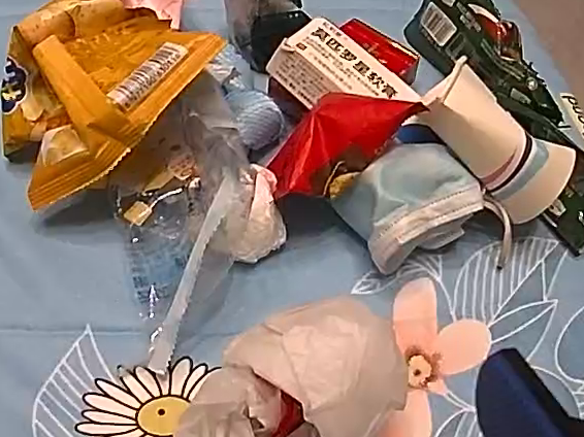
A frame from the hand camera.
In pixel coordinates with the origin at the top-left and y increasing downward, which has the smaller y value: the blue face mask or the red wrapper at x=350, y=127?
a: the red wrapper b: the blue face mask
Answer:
a
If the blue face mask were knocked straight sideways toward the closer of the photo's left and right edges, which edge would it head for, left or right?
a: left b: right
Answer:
b
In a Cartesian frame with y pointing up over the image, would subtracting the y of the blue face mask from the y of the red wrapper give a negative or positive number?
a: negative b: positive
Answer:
b
